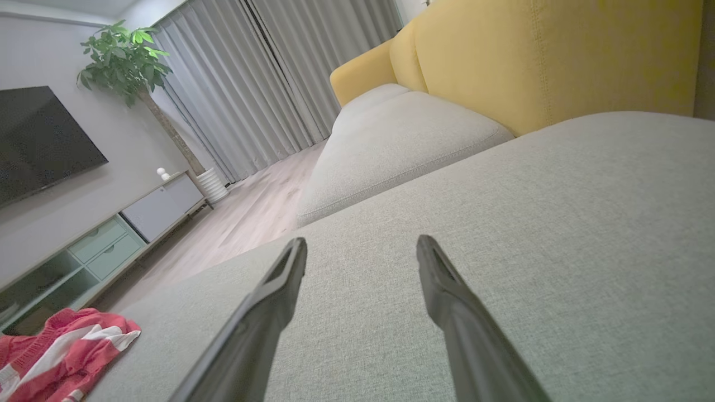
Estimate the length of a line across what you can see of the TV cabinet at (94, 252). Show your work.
Physical span: about 36.1 cm
Edge pixels: (81, 234), (114, 280)
Apparent span = sqrt((114 - 81)^2 + (280 - 234)^2) = 57 px
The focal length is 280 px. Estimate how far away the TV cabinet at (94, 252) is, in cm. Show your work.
Distance from the camera = focal length * physical span / apparent span = 280 * 36.1 / 57 = 177.3 cm
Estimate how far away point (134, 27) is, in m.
3.054
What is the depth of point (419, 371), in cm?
18.4
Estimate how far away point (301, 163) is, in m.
2.999
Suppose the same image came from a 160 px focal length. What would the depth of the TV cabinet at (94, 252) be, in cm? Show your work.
Distance from the camera = focal length * physical span / apparent span = 160 * 36.1 / 57 = 101.3 cm
